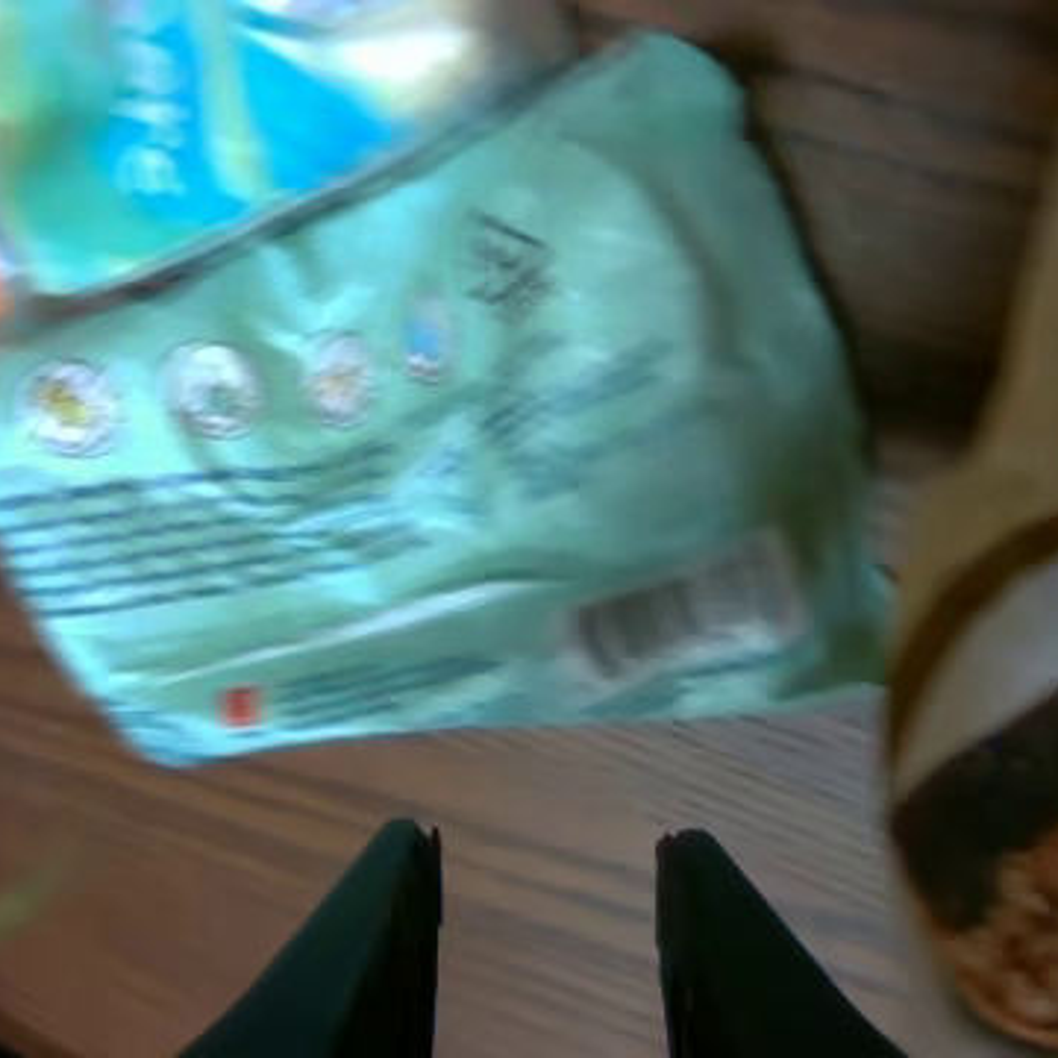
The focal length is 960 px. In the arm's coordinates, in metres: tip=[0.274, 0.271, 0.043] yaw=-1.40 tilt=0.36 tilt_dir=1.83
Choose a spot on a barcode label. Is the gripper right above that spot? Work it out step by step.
Barcode label: at (712, 615)
Going straight down, the gripper lands at: (651, 711)
Error right in the picture ≈ 0.006 m
Error up in the picture ≈ 0.014 m
Picture right, in the arm's axes = (cos(yaw), sin(yaw)) = (cos(-1.40), sin(-1.40)) = (0.170, -0.985)
Picture up, in the arm's axes = (-sin(yaw), cos(yaw)) = (0.985, 0.170)
Move = error right · picture right + error up · picture up = 0.006 · (0.170, -0.985) + 0.014 · (0.985, 0.170) = (0.015, -0.004) m
Goal = tip + move = (0.274, 0.271) + (0.015, -0.004) = (0.289, 0.267) m
Length of the move = √(0.015² + (-0.004)²) = 0.016 m
Lined up (within 0.02 m)? 0.016 < 0.02, so yes
